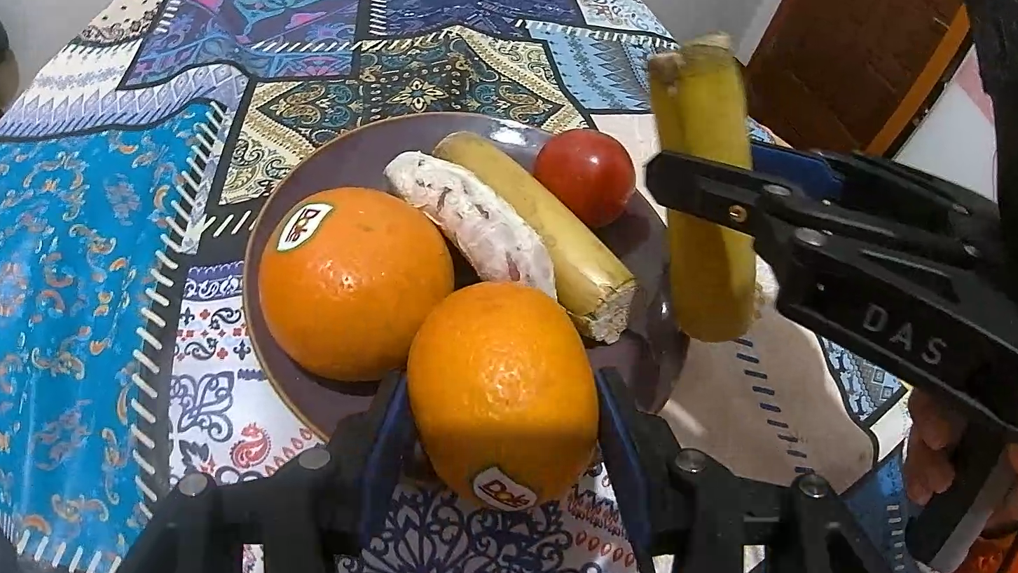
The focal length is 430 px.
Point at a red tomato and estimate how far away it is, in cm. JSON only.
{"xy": [583, 167], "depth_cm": 18.5}
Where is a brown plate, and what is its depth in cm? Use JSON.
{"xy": [650, 351], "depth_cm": 17.2}
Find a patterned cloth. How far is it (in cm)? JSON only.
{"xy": [288, 28], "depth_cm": 28.0}
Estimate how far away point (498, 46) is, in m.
0.318
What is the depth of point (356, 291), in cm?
11.6
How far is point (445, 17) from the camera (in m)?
0.313
